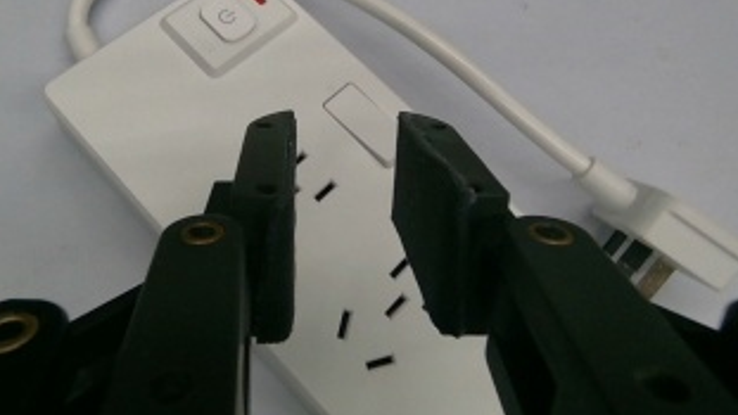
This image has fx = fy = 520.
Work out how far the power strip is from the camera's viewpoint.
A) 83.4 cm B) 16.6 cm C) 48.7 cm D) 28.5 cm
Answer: B
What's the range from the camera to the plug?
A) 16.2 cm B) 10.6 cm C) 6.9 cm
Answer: A
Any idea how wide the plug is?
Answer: 1.6 cm
